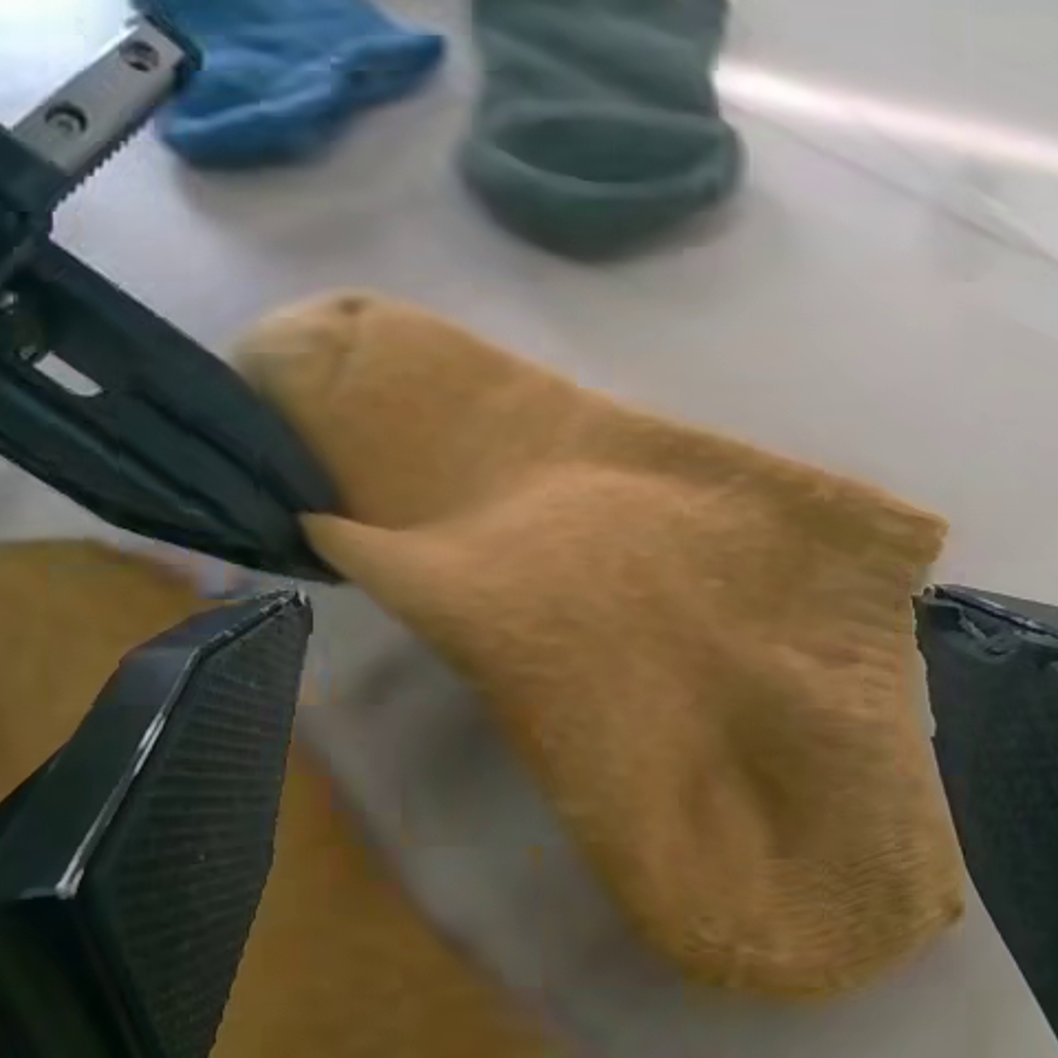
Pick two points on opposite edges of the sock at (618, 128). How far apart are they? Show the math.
Actual span ~ 7.7 cm
Edges: (472, 128), (730, 128)
Apparent span = 730 - 472 = 258 px
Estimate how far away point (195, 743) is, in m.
0.07
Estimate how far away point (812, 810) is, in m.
0.12
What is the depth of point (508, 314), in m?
0.22
